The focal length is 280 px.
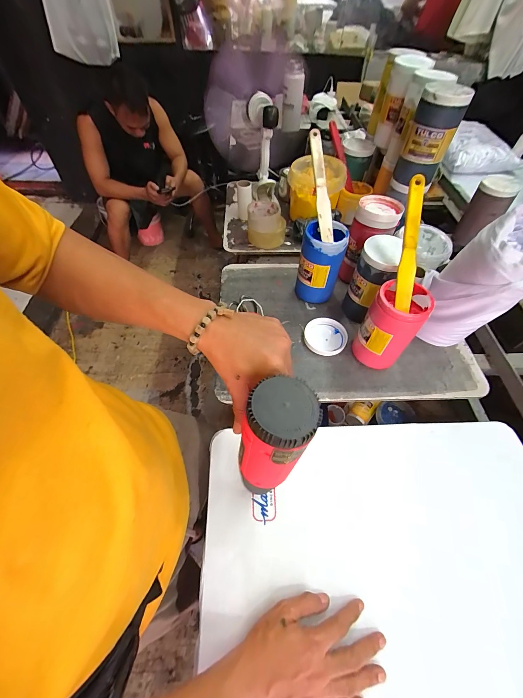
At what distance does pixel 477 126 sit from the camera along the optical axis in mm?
1132

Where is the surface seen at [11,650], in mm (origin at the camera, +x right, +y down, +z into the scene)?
(-157, 190, 177)

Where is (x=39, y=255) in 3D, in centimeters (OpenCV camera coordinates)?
(-22.7, -9.5, 28.7)

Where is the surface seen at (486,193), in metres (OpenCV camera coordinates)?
(0.614, -0.424, 0.767)

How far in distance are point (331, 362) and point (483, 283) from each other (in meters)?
0.29

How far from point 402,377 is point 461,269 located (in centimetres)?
22.9

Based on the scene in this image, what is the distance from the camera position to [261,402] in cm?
26.0

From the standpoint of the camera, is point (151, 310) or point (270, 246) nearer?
point (151, 310)

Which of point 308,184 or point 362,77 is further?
point 362,77

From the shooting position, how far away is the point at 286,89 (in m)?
1.10

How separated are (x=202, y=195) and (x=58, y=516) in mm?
1979

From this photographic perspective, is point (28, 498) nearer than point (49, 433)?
Yes

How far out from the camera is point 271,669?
31.6cm

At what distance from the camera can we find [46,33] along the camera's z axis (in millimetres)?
1367

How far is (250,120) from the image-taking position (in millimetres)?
838

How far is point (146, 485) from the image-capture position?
0.28 m

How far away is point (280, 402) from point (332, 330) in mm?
435

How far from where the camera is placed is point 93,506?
9.22 inches

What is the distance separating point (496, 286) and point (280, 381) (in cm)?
42.7

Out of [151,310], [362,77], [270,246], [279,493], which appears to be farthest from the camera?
[362,77]

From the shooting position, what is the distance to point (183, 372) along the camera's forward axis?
4.970 ft

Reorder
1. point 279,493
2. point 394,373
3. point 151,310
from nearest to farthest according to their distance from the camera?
point 151,310 → point 279,493 → point 394,373

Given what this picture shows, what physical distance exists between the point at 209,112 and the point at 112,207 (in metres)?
0.83
